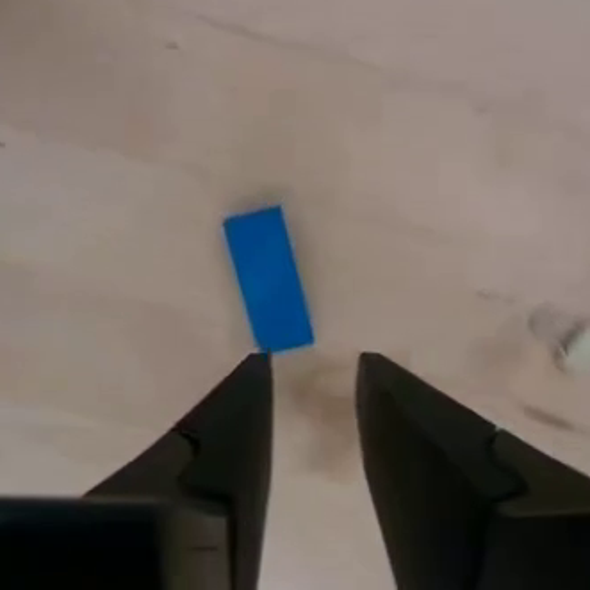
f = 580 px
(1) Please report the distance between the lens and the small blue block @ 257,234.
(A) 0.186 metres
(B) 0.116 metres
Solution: A
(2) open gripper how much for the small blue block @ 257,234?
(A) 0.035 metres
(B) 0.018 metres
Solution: B
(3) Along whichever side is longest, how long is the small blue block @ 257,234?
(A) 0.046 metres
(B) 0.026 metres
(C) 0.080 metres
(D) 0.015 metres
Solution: A
